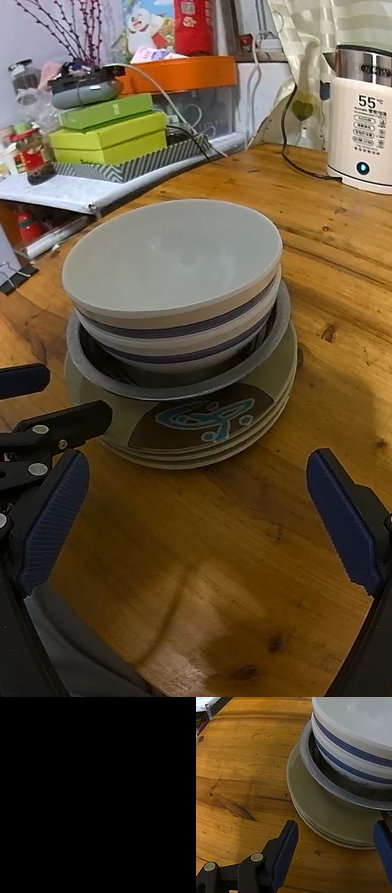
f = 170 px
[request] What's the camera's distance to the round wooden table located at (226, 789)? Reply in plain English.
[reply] About 19.4 centimetres from the camera.
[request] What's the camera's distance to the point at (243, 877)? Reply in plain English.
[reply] About 7.2 centimetres from the camera.
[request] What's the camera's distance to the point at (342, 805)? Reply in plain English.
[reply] About 13.4 centimetres from the camera.
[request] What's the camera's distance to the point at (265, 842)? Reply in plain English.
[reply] About 15.9 centimetres from the camera.
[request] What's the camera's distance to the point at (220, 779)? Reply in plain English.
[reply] About 20.2 centimetres from the camera.
